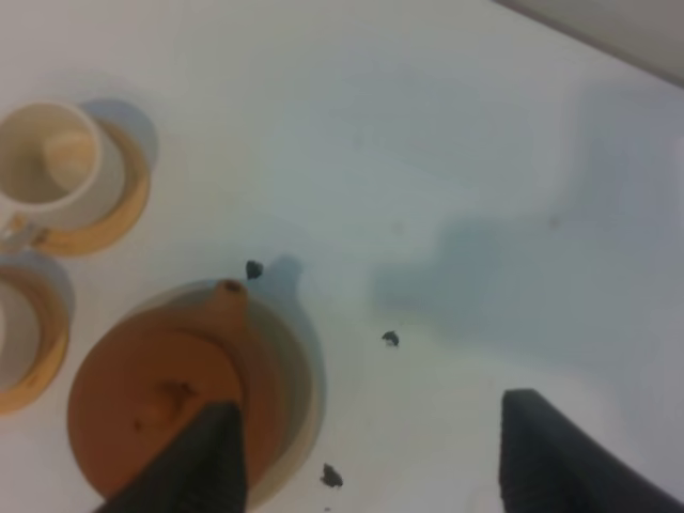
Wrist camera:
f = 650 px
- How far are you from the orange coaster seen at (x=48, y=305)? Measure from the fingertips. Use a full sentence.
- From the end effector fingertips to the orange coaster seen at (x=48, y=305) it is 24.4 cm.
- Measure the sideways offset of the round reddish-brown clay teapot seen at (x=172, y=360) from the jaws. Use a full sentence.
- Centering the tool tip on the round reddish-brown clay teapot seen at (x=172, y=360) calls for a sideways translation of 6.4 cm to the left.
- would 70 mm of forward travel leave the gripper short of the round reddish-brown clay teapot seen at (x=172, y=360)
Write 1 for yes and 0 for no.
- 1
